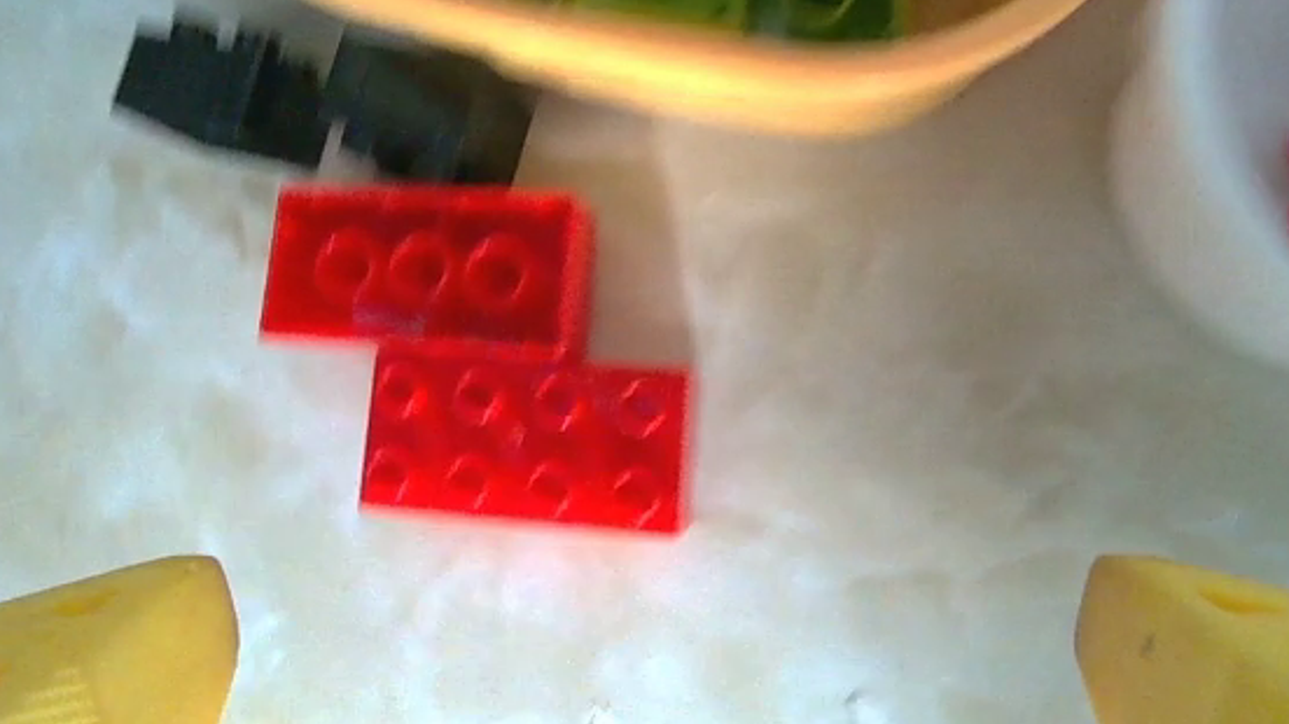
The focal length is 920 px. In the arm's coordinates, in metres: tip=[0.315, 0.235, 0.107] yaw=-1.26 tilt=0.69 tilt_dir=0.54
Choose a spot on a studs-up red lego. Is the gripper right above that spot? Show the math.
Studs-up red lego: pixel (561, 444)
Spot straight below the gripper: (743, 532)
Gap right in the picture ≈ -0.032 m
Gap up in the picture ≈ 0.018 m
Picture right, in the arm's axes = (cos(yaw), sin(yaw)) = (cos(-1.26), sin(-1.26)) = (0.306, -0.952)
Picture up, in the arm's axes = (-sin(yaw), cos(yaw)) = (0.952, 0.306)
Move = gap right × picture right + gap up × picture up = -0.032 × (0.306, -0.952) + 0.018 × (0.952, 0.306) = (0.007, 0.036) m
Goal = tip + move = (0.315, 0.235) + (0.007, 0.036) = (0.322, 0.271) m
Length of the move = √(0.007² + 0.036²) = 0.037 m
Lined up (within 0.02 m)? 0.037 ≥ 0.02, so no
